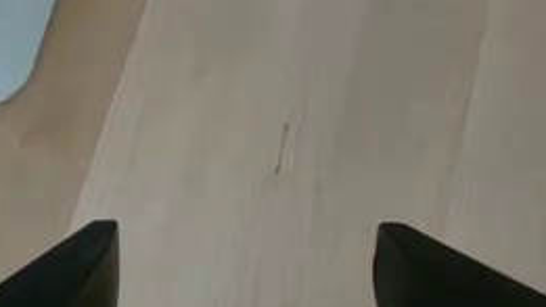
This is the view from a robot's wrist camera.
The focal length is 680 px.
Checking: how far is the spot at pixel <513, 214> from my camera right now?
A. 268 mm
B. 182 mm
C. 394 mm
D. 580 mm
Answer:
A. 268 mm
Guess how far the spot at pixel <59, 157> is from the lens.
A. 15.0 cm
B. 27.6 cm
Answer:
B. 27.6 cm
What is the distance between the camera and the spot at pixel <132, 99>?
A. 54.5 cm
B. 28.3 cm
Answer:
B. 28.3 cm
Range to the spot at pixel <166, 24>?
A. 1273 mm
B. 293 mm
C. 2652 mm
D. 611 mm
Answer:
B. 293 mm
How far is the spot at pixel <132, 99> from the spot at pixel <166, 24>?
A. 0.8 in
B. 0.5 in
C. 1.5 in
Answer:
C. 1.5 in
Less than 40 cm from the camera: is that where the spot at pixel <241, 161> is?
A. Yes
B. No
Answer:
A. Yes
